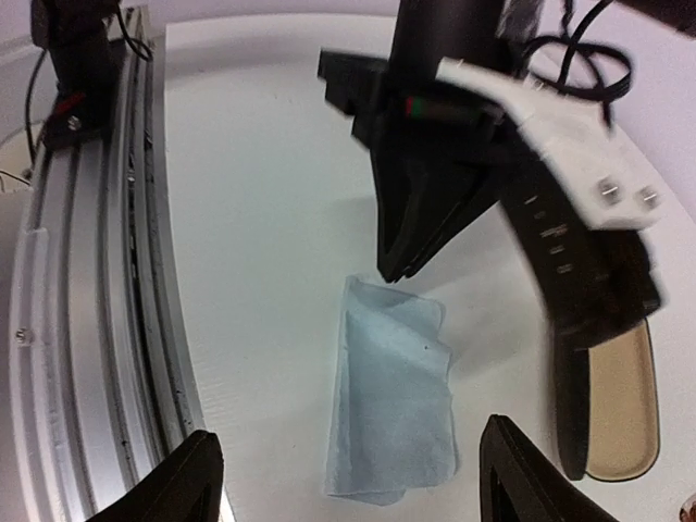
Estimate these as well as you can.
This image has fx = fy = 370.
How long would a straight line from point (513, 454) to point (134, 269) be?
[1] 116.4cm
[2] 42.4cm
[3] 25.6cm
[4] 70.2cm
3
I want the one farther from the camera, point (513, 454) or point (458, 58).
[1] point (513, 454)
[2] point (458, 58)
2
Of point (134, 269) and point (288, 211), which has the smaller depth?
[1] point (288, 211)
[2] point (134, 269)
2
What is the distance between point (624, 14) and point (458, 58), measured point to point?
[1] 142.1cm
[2] 15.8cm
[3] 32.8cm
[4] 68.3cm
4
Which object, point (135, 61) or point (624, 14), has more distance to the camera?
[1] point (624, 14)
[2] point (135, 61)
1
Depth estimate for point (601, 334), please.
[1] 7.2cm
[2] 12.4cm
1
Measure the straight-line distance from point (288, 211) to point (135, 61).
[1] 65.6cm
[2] 29.7cm
[3] 44.1cm
2
